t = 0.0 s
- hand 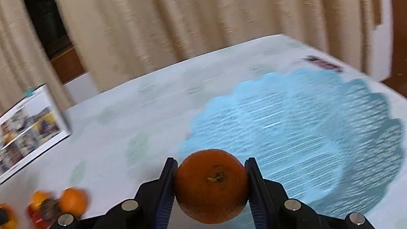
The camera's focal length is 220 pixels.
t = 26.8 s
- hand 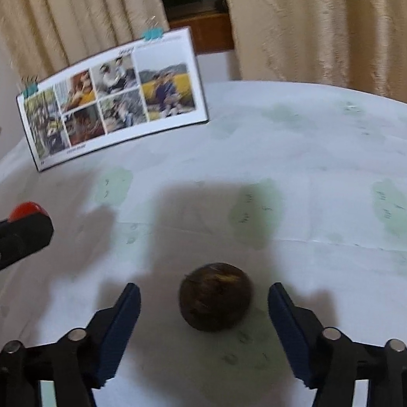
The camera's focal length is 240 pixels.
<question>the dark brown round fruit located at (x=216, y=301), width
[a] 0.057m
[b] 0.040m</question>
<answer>b</answer>
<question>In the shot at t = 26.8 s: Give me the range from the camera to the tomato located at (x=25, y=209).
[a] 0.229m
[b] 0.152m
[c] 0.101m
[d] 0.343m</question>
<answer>c</answer>
